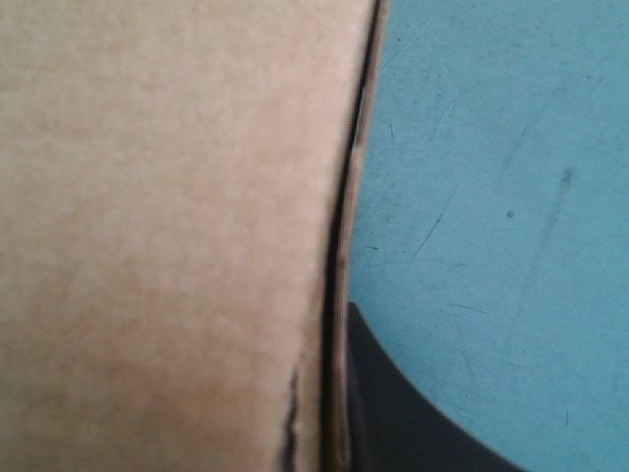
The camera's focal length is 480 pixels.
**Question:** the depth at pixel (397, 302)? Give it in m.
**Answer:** 0.254 m.

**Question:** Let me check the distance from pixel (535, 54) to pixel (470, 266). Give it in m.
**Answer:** 0.128 m.

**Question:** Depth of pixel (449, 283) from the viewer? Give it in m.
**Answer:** 0.255 m.

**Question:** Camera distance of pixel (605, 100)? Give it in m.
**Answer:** 0.271 m.

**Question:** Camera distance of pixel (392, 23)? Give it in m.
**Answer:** 0.286 m.

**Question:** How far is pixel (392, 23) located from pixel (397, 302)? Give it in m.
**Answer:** 0.161 m.

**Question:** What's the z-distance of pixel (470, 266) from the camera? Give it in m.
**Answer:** 0.256 m.

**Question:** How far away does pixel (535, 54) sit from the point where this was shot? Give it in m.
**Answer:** 0.278 m.

